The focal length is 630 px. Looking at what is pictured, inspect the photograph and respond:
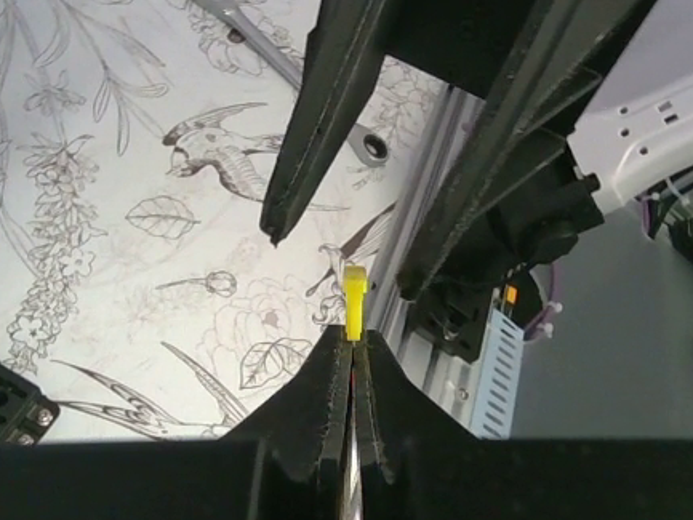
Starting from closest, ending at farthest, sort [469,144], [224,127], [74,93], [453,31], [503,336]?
[469,144]
[453,31]
[74,93]
[224,127]
[503,336]

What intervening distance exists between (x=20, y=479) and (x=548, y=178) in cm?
44.5

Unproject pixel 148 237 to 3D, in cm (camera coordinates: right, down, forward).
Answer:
(-13.0, -1.5, 41.5)

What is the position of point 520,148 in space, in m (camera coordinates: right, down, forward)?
(0.048, -0.031, 0.170)

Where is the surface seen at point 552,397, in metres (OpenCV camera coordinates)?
(0.182, 0.121, 0.546)

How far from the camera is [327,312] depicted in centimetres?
46.5

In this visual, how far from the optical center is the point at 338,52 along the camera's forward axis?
0.127 meters

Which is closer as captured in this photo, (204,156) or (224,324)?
(224,324)

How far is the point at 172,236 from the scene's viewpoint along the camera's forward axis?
42.5 cm

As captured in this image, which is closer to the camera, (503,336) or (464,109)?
(503,336)

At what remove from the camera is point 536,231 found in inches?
18.19

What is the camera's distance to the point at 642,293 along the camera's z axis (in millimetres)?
706

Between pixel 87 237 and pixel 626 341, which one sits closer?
pixel 87 237

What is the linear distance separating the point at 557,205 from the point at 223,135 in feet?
0.847

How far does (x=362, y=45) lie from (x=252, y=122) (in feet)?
1.301

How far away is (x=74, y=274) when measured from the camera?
1.241 feet

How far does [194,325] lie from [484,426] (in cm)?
23.8

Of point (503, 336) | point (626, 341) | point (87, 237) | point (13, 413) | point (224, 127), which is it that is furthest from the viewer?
point (626, 341)

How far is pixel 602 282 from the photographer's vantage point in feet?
2.202

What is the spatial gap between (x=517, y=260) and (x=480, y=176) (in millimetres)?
397

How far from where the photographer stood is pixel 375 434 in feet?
0.271

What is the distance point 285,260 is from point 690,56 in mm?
323

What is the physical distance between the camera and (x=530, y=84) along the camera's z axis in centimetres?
12.4
